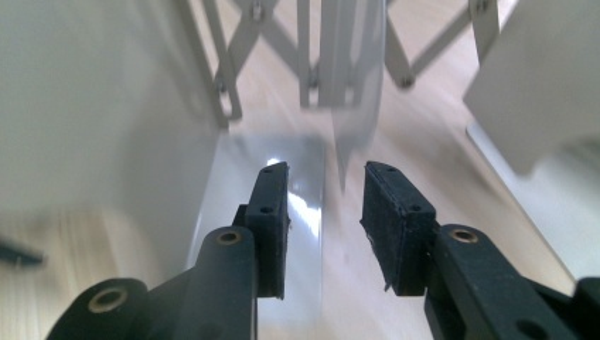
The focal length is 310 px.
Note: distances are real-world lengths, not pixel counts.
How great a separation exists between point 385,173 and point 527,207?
174 mm

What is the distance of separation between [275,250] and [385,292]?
129 mm

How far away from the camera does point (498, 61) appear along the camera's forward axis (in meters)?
0.193

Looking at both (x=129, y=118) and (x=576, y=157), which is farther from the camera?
(x=576, y=157)

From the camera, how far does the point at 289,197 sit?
0.713ft

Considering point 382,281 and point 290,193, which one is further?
point 290,193

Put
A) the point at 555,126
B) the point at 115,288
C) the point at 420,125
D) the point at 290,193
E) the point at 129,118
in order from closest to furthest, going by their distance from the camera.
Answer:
the point at 115,288, the point at 129,118, the point at 555,126, the point at 290,193, the point at 420,125

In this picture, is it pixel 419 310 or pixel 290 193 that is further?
pixel 290 193

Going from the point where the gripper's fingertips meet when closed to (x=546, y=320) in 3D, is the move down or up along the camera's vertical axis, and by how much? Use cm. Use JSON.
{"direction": "down", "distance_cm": 1.6}

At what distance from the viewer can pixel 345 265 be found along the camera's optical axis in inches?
7.42

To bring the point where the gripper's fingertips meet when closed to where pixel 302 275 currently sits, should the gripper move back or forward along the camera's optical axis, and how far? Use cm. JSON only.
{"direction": "forward", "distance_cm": 7.3}

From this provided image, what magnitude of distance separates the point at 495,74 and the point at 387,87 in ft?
0.319

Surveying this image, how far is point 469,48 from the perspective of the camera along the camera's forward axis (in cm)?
30.8

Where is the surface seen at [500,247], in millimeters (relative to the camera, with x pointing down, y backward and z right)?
(49, -192, 126)

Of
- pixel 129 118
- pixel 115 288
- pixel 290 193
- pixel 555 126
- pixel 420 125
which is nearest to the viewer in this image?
pixel 115 288

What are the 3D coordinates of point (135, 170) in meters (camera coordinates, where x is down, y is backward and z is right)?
(0.001, -0.148, -0.079)

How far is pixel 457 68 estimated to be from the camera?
0.958 feet

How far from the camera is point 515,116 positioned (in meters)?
0.189

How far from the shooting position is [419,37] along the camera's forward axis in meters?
0.324

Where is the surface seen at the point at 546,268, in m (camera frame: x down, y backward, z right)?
(0.060, -0.184, 0.149)

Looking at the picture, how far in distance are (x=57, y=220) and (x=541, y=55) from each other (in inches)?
12.51

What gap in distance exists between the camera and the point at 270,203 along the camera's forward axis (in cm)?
7.8

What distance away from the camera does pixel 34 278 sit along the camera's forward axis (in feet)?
0.620

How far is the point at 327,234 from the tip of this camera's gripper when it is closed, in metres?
0.095

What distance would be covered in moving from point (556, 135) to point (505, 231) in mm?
67

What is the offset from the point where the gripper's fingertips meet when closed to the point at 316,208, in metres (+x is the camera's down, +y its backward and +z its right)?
(0.020, -0.099, 0.003)

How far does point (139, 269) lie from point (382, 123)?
0.207 meters
